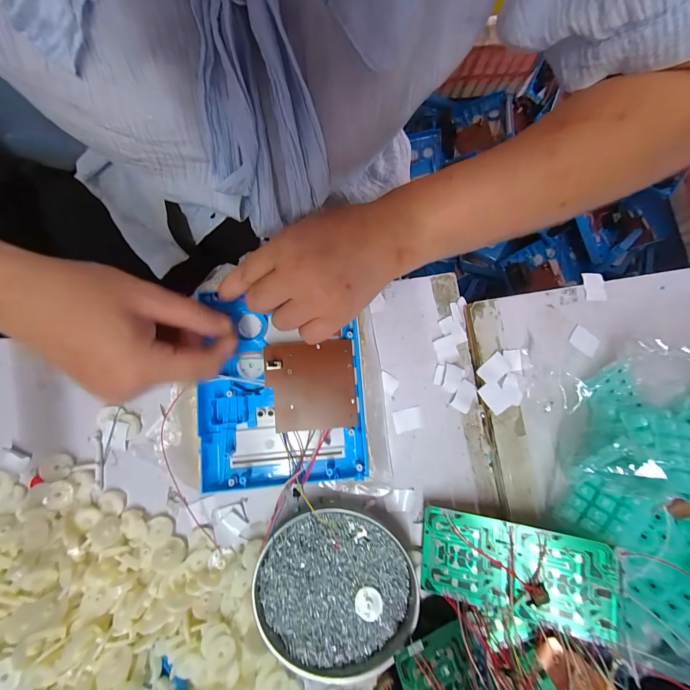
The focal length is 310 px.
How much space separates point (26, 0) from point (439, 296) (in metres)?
0.315

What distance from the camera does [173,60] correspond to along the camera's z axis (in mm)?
159

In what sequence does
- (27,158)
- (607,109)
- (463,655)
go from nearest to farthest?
1. (607,109)
2. (463,655)
3. (27,158)

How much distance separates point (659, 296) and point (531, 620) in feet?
1.096

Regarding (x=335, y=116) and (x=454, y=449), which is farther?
(x=454, y=449)

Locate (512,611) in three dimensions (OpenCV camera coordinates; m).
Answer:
(0.139, 0.221, 0.258)

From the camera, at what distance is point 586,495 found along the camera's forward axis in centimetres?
27.7

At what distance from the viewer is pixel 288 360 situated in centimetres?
26.1

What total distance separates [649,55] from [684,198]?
0.939 meters

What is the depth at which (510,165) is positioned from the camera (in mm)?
206

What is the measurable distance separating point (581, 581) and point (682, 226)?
990mm

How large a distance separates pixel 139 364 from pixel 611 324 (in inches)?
16.21

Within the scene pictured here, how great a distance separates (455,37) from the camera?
18.9 cm

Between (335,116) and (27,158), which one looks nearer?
(335,116)

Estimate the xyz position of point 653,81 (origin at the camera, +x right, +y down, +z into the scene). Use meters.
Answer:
(0.181, -0.155, 0.182)

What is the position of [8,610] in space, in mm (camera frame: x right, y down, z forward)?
(-278, 219, 257)

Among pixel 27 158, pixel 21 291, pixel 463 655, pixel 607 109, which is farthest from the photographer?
pixel 27 158

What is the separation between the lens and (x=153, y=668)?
248mm

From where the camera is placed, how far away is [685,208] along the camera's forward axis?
782 millimetres

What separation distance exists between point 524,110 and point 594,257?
354mm

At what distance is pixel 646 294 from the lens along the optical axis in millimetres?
323

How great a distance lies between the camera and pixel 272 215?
0.241 meters

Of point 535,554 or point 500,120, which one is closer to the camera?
point 535,554
